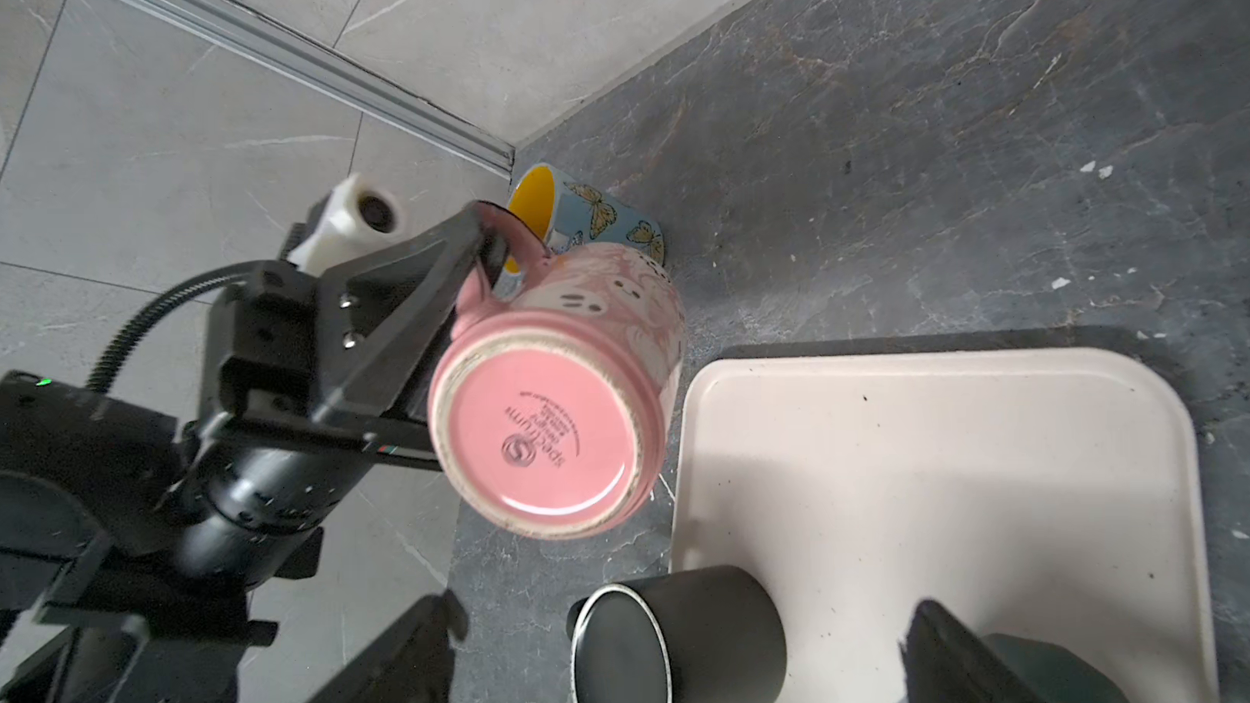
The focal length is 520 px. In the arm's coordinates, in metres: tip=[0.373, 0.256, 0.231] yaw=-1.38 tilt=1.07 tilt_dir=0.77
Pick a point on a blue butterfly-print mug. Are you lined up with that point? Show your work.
Blue butterfly-print mug: pixel (614, 221)
Spot straight below the gripper: (998, 565)
Offset right in the picture ≈ -0.210 m
Offset up in the picture ≈ 0.230 m
Picture right, in the arm's axes = (cos(yaw), sin(yaw)) = (cos(-1.38), sin(-1.38)) = (0.190, -0.982)
Picture up, in the arm's axes = (-sin(yaw), cos(yaw)) = (0.982, 0.190)
Move = offset right × picture right + offset up × picture up = -0.210 × (0.190, -0.982) + 0.230 × (0.982, 0.190) = (0.186, 0.250) m
New position = tip + move = (0.373, 0.256) + (0.186, 0.250) = (0.559, 0.506) m
Distance to move = √(0.186² + 0.250²) = 0.312 m
Lined up (within 0.02 m)? 0.312 ≥ 0.02, so no
